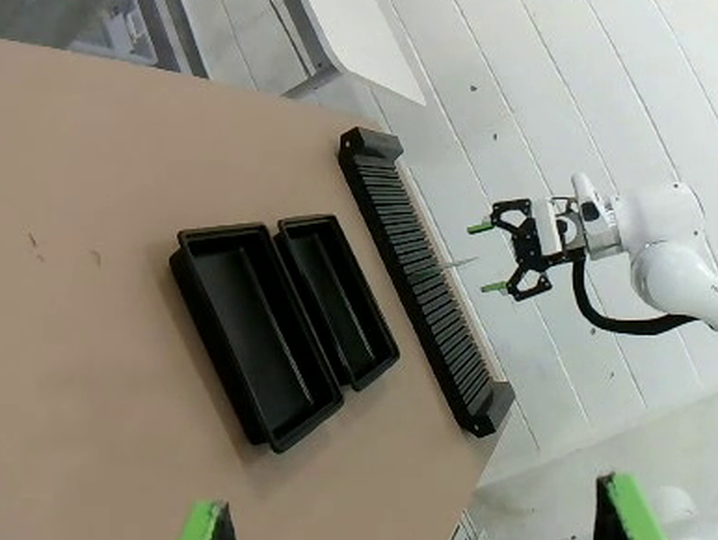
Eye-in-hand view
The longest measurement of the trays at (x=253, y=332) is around 19.2 centimeters.
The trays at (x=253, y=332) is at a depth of 58.6 centimeters.
